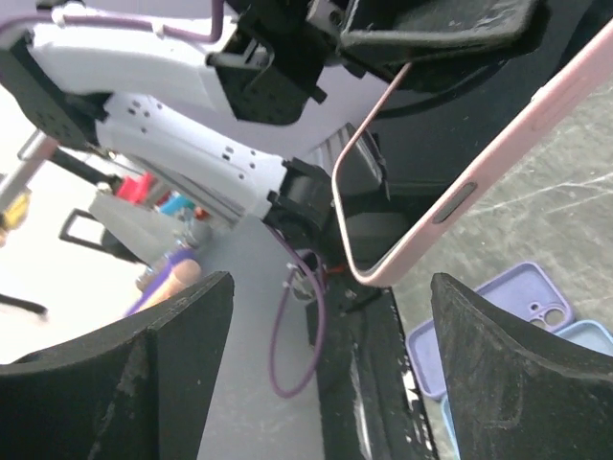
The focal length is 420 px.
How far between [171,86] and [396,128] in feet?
0.809

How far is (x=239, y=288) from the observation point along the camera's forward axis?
71.4 centimetres

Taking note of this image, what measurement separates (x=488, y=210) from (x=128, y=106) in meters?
0.398

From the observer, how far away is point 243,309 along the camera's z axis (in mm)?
674

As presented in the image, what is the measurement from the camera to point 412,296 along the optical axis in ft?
1.509

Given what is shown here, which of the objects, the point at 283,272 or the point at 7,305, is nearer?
the point at 283,272

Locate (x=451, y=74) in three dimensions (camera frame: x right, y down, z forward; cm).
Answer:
(5.3, -5.6, 14.5)

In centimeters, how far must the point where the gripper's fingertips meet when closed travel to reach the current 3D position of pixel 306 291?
42.9

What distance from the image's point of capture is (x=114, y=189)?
1.376 meters

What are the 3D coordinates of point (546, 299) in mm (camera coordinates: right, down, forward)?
(214, 62, 350)

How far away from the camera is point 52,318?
8.058 ft

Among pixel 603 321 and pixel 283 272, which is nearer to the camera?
pixel 603 321

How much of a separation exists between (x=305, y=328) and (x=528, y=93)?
47.4 cm

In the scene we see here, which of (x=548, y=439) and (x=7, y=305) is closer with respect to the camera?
(x=548, y=439)

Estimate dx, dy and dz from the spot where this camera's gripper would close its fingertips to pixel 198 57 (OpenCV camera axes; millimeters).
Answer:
(-90, -149, 173)

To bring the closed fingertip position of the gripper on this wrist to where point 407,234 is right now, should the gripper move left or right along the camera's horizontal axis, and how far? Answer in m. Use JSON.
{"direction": "right", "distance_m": 0.025}

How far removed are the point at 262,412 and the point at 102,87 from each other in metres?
0.396

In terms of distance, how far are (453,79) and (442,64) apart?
0.034 feet

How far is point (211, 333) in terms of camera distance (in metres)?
0.130

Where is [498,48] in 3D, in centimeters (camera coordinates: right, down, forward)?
(5.9, -5.6, 12.2)

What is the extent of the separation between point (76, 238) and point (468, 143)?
196.1cm

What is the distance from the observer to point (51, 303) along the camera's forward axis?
8.207 ft

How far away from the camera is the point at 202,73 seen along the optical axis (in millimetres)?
324

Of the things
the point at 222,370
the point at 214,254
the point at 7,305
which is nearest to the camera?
the point at 222,370

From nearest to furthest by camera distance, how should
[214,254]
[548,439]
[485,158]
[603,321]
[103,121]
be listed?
[548,439]
[485,158]
[603,321]
[103,121]
[214,254]

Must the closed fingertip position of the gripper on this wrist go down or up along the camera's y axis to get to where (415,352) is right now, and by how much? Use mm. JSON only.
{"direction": "down", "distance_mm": 106}

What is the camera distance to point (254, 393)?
0.549 m
